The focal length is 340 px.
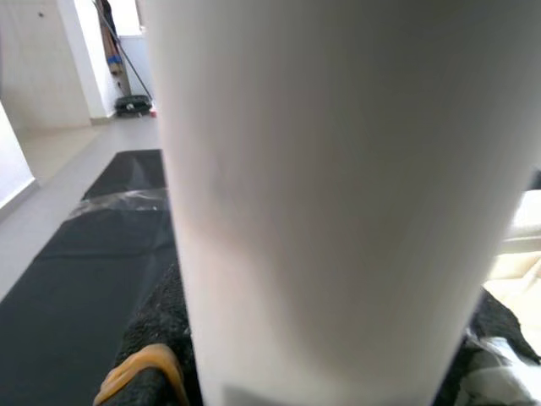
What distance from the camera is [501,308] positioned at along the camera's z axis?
0.071 m

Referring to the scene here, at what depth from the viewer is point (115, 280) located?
15.87 inches

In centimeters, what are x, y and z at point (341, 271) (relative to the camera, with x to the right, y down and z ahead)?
(1.1, 1.2, 5.4)

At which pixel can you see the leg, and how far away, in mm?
(321, 186), 48 mm

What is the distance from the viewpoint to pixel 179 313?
71mm

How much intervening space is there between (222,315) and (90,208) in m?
0.556

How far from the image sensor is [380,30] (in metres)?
0.040

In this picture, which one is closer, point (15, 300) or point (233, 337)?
point (233, 337)

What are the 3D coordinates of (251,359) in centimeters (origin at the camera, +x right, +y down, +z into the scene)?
(-0.4, 3.1, 6.4)

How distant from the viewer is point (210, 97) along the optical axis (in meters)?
0.047

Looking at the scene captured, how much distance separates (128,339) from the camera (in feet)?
0.223

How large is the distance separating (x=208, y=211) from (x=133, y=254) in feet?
1.410

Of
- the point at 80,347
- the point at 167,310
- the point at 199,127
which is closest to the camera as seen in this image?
the point at 199,127

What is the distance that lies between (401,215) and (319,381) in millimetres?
36

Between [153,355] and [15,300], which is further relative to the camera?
[15,300]

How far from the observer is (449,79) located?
0.135 ft

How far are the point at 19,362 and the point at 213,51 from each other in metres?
0.391

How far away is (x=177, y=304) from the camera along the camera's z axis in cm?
7.1
